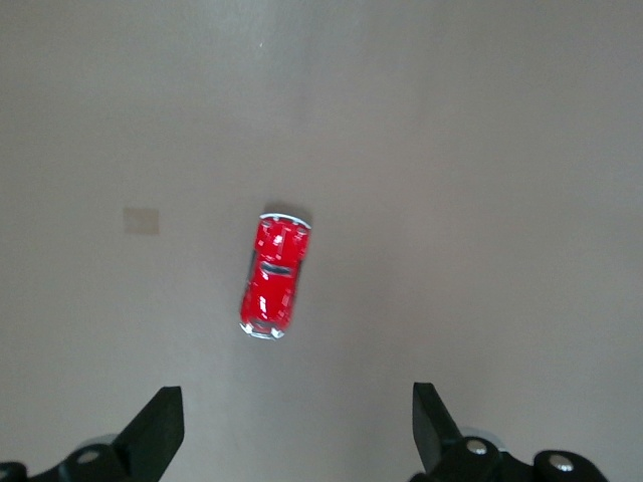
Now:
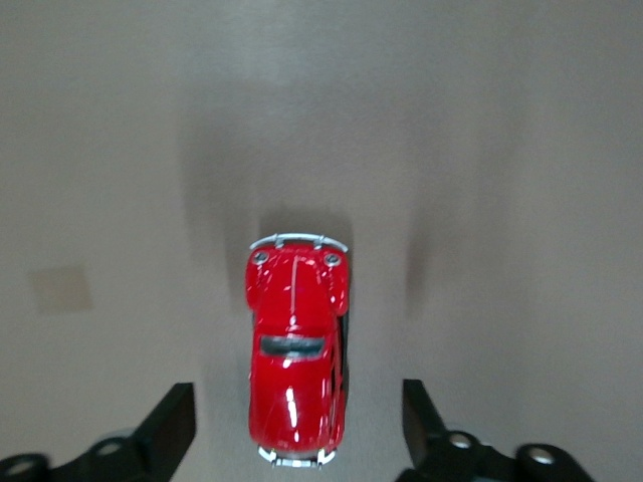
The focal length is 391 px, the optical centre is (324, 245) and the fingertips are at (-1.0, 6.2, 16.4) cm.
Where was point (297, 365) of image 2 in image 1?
[276, 279]
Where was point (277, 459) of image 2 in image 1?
[252, 332]
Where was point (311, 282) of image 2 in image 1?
[290, 241]
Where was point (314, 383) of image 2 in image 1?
[283, 289]
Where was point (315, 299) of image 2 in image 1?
[291, 250]
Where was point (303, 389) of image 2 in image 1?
[279, 290]
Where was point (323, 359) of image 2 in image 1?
[289, 279]
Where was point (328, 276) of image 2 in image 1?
[299, 239]
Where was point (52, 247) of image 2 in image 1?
[141, 195]
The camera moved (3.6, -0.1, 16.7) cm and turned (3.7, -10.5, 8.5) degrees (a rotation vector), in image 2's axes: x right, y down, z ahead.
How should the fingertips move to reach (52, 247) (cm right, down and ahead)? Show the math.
Match in image 1: (141, 195)
Lens distortion: small
With the camera's turn undone = (141, 195) rotated by (-3.7, 10.5, -8.5) degrees = (220, 243)
Shift in x = 220 - 52 = 168 px
Pixels from centre = 220 - 324 = -104 px
Depth = (focal length × move right - pixels from centre × move ahead) / shift = (391 × 3.6 - (-104) × 16.7) / 168 = (1407.6 - (-1736.8)) / 168 = 3144.4 / 168 = 18.7 cm
Right of the camera = (x - centre x) × depth / focal length = (52 - 324) × 18.7 / 391 = -13.0 cm
Down from the camera = (y - centre y) × depth / focal length = (247 - 245) × 18.7 / 391 = 0.1 cm
Offset = (right, down, depth) - fingertips = (-13.0, 0.1, 18.7) - (-1.0, 6.2, 16.4) = (-12.0, -6.1, 2.3) cm
Between the fingers? no
